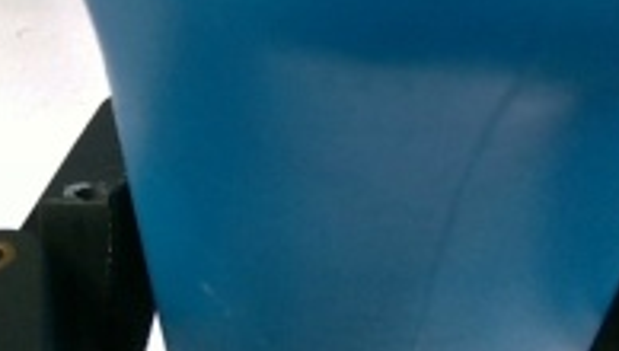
the depth at the spot at <355, 311> in mm? No need to be exact.
=> 62 mm.
Find the distance between the spot at <7, 154> and the camera. Use mm. No need to be exact.
=> 310 mm.
Is the camera closer to the spot at <240, 349> than to the spot at <20, 87>? Return a boolean.
=> True
